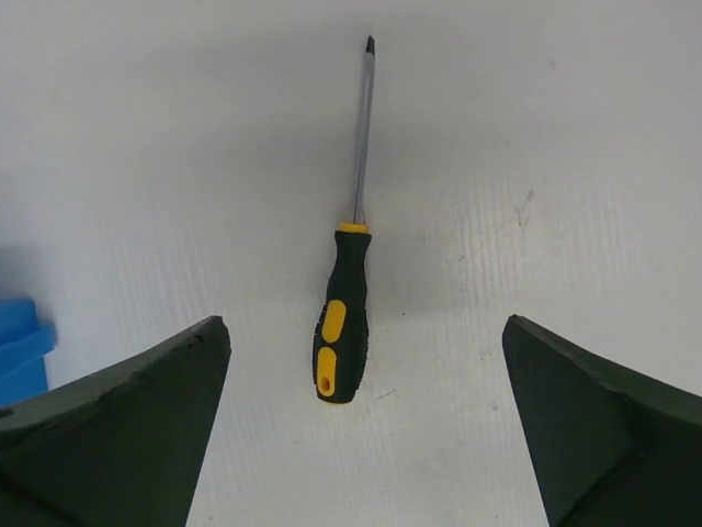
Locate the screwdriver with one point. <342, 331>
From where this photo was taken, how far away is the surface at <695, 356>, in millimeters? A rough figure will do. 270 millimeters
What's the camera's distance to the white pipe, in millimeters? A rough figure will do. Not in this picture
